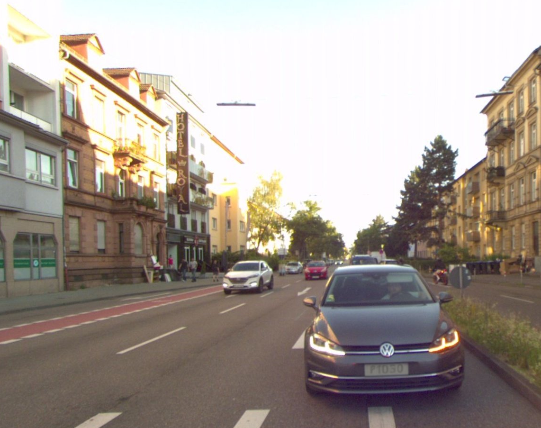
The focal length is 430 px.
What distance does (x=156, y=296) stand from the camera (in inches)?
928

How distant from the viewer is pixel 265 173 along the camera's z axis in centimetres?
5826

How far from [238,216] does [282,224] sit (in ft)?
20.6

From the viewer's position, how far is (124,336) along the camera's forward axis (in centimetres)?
1102

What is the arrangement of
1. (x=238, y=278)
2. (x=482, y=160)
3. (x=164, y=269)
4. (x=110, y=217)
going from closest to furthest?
(x=238, y=278) < (x=110, y=217) < (x=164, y=269) < (x=482, y=160)

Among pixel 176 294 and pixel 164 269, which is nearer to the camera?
pixel 176 294

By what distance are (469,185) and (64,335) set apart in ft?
147

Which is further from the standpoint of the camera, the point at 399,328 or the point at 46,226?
the point at 46,226

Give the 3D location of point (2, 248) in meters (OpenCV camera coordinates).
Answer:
(-11.49, 1.72, 21.90)

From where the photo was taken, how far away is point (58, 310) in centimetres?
1863

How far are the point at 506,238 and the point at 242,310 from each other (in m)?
31.4

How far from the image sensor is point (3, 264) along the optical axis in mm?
21877

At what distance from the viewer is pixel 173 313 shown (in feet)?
50.8

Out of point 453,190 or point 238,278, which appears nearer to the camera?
point 238,278

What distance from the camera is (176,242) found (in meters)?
40.5

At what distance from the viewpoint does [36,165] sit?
80.3 feet

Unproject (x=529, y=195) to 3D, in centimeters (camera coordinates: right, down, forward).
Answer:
(2041, -162, 3107)

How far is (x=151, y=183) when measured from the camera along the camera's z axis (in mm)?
36570

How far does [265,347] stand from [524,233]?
32521 mm

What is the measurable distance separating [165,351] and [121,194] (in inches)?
1025

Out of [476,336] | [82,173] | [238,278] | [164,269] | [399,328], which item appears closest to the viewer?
[399,328]

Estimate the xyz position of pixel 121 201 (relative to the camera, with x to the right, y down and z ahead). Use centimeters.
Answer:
(-929, -58, 3102)

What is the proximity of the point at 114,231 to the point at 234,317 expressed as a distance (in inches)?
776
